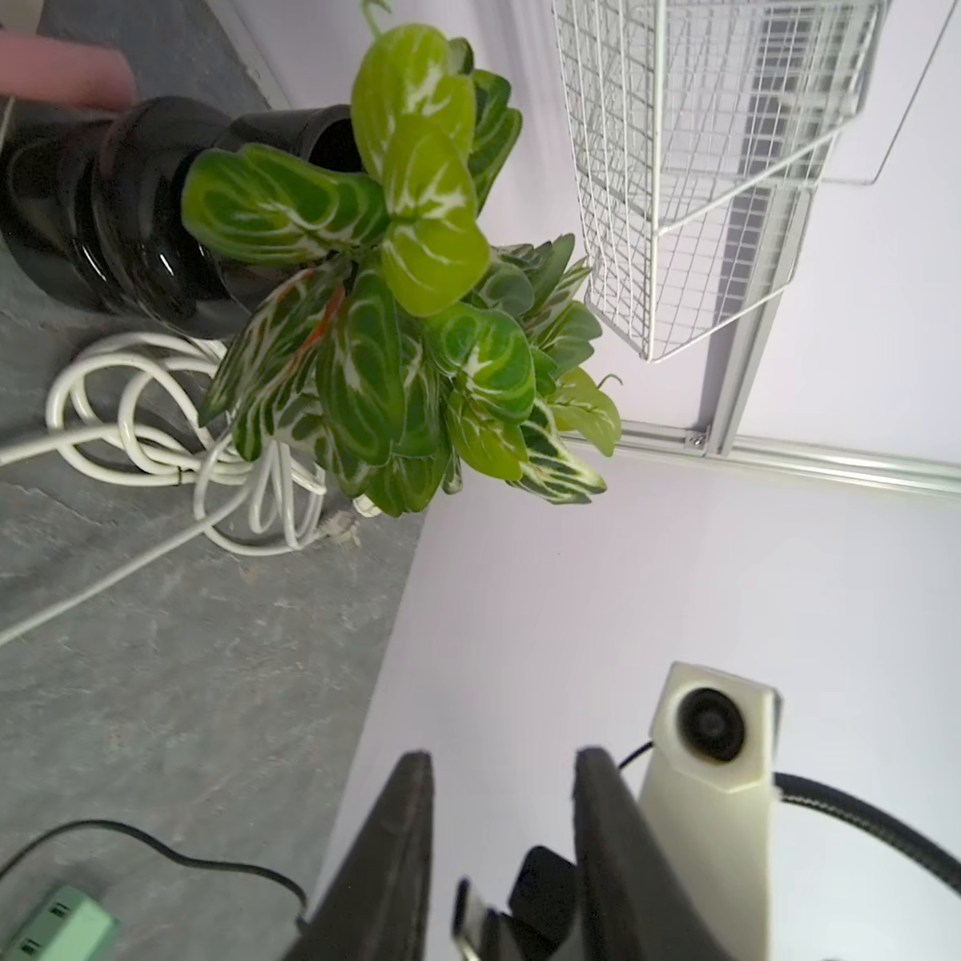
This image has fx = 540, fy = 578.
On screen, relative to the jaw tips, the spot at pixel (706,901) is lower.
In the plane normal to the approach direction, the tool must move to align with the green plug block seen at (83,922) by 250 millimeters left and 289 millimeters down.
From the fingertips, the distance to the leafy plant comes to 88 millimeters.
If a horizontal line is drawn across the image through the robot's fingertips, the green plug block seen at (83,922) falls below it.
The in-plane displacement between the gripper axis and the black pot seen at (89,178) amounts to 186 millimeters left and 90 millimeters up.
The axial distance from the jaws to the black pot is 217 millimeters.
